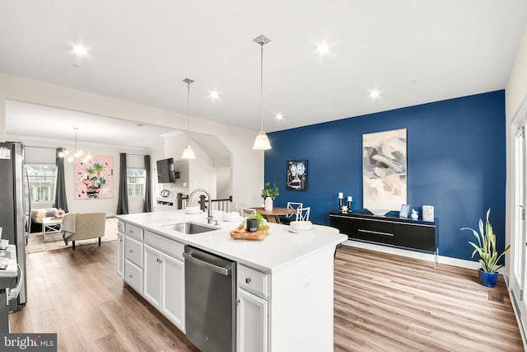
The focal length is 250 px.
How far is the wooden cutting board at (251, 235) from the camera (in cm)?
203.1
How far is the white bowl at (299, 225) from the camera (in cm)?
228.9
